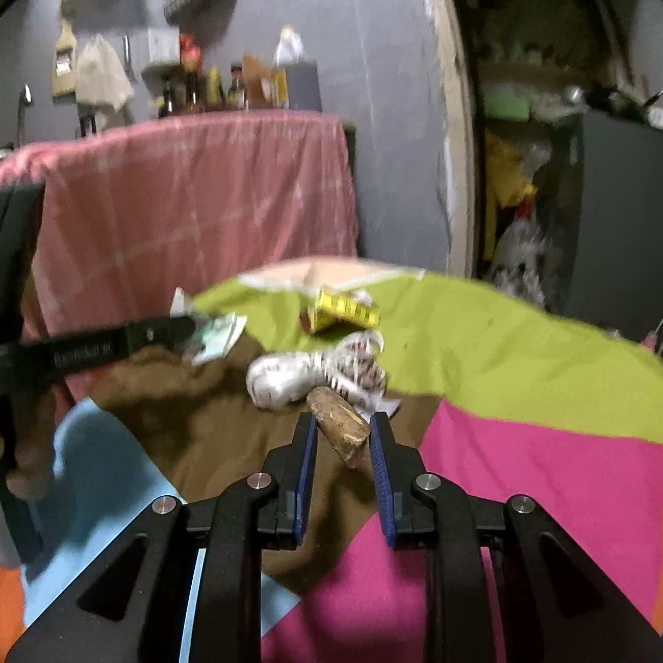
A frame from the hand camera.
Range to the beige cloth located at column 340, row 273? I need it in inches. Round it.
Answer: 14 inches
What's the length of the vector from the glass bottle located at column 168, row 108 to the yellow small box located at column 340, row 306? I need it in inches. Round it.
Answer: 31 inches
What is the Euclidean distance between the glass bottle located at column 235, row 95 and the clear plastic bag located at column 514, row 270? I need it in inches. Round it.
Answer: 53 inches
